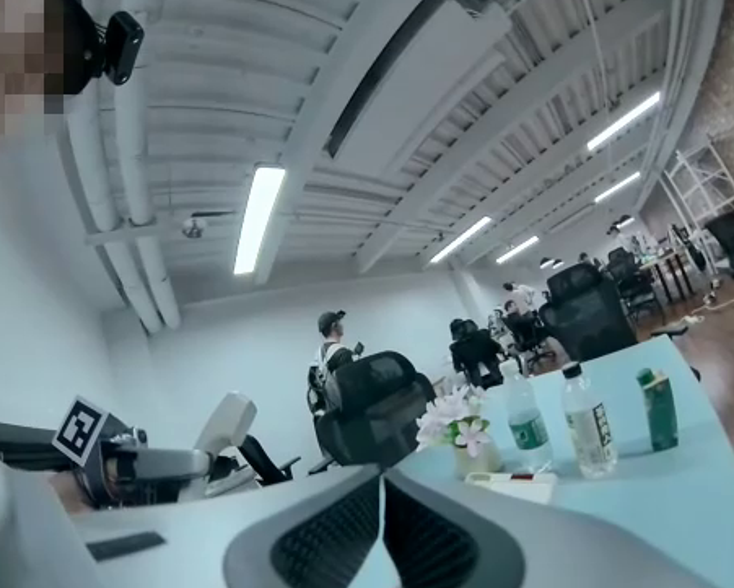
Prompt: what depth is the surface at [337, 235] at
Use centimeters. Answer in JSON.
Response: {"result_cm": 369.8}

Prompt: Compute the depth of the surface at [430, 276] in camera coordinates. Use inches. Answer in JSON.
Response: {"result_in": 201.0}

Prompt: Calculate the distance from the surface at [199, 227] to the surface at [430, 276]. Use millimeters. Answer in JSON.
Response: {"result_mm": 4212}

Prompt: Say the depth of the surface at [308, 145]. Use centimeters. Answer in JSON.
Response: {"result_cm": 182.9}

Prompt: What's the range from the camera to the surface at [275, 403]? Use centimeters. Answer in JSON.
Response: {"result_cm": 284.6}

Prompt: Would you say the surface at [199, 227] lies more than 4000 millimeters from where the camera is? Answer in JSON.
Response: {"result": false}

